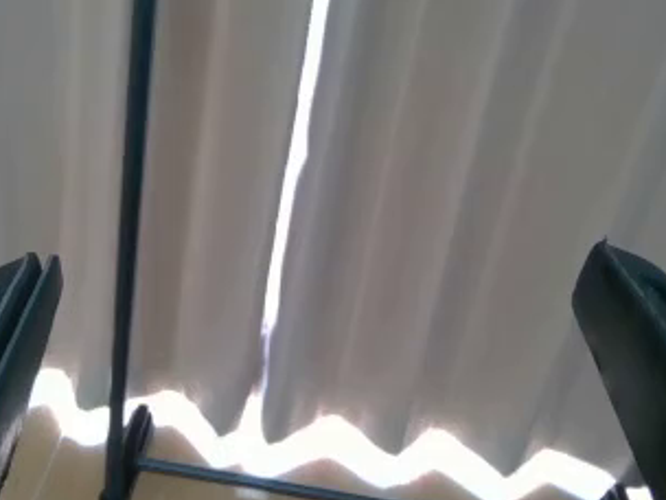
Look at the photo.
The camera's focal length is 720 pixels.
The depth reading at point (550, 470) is 1.131 meters.
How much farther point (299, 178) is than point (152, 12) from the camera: 0.254 meters.
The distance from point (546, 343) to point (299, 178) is 0.410 meters.
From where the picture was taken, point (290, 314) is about 0.982 meters away.
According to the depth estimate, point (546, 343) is 1.002 meters from the camera.
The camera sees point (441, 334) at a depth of 1.008 meters.
